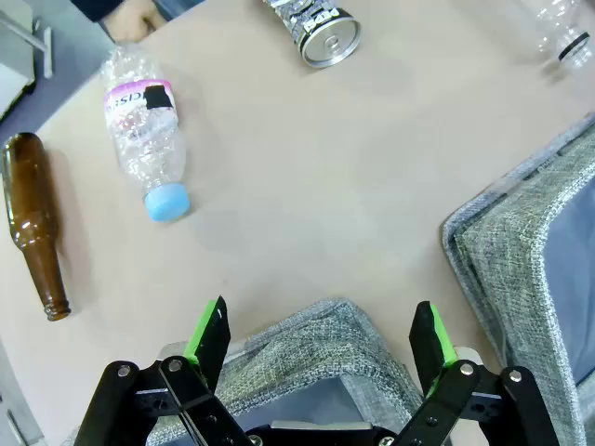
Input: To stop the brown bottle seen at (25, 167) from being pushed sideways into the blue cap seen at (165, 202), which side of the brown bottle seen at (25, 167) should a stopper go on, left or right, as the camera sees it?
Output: right
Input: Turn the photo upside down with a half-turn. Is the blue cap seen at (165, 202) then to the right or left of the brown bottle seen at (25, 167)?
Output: left
